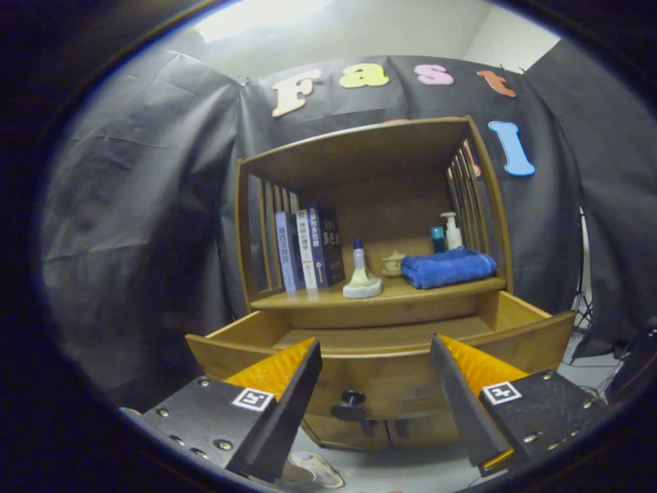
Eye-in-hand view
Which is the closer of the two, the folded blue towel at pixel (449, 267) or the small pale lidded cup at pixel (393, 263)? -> That's the folded blue towel.
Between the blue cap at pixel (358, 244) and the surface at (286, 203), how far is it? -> Estimated: 28.7 cm.
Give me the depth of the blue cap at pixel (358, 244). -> The blue cap at pixel (358, 244) sits about 64.9 cm away.
